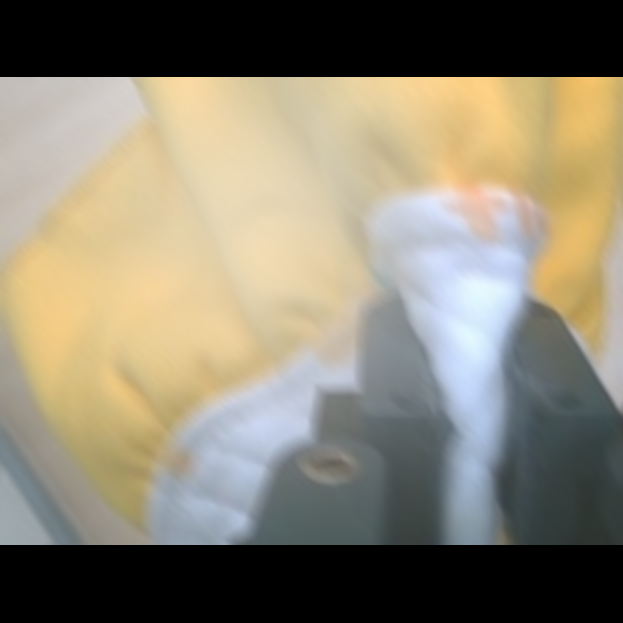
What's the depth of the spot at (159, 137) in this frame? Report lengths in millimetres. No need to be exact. 158 millimetres
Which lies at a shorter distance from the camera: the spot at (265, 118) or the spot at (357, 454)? the spot at (357, 454)
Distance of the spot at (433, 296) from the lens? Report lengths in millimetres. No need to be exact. 89 millimetres
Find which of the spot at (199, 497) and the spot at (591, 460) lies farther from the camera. the spot at (199, 497)
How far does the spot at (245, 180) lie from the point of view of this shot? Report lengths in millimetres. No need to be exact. 129 millimetres
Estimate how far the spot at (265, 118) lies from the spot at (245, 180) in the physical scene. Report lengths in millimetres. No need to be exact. 11 millimetres
